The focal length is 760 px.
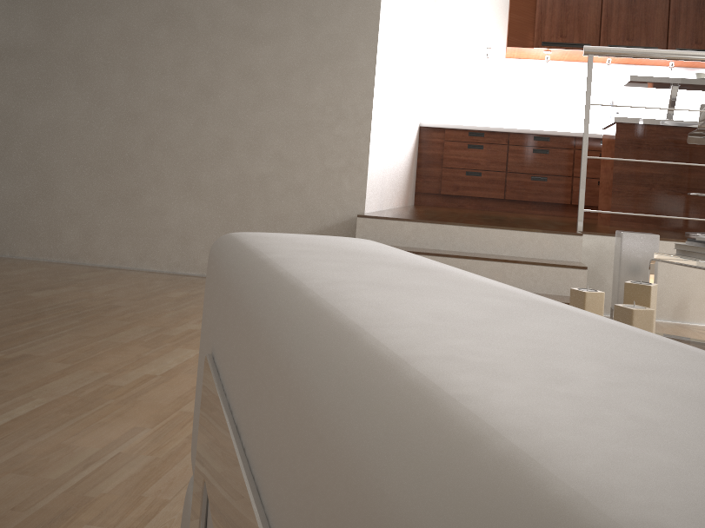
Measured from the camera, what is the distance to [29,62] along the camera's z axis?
4698mm

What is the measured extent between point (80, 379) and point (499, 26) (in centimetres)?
644

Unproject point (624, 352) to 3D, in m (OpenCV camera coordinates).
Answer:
(0.09, 0.03, 0.25)

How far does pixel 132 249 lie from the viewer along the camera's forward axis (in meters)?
4.68

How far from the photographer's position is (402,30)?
5.33m

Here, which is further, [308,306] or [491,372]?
[308,306]

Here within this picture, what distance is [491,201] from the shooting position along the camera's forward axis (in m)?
7.22

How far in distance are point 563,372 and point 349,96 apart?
14.0 feet

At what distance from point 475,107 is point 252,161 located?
3875mm

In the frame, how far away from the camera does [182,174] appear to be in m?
4.59

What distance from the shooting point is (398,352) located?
0.24 meters

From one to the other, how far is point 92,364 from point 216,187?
2.21 metres

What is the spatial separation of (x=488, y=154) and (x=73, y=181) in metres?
3.91

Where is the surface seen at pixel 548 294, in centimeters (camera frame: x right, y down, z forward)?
(96, 15, 377)

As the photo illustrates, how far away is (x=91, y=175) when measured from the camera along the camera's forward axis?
4687 millimetres

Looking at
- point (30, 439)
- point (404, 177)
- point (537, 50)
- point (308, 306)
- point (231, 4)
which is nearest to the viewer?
point (308, 306)

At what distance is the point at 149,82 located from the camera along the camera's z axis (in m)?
4.57

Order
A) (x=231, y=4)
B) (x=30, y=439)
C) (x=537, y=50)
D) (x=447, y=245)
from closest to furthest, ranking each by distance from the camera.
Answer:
1. (x=30, y=439)
2. (x=447, y=245)
3. (x=231, y=4)
4. (x=537, y=50)

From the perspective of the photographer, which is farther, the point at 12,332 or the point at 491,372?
the point at 12,332

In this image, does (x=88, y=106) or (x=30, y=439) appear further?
(x=88, y=106)

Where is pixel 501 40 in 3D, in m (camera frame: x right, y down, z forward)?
(1.55, -2.32, 7.65)

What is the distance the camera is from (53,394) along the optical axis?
2149 millimetres

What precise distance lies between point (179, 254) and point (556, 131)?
3958mm
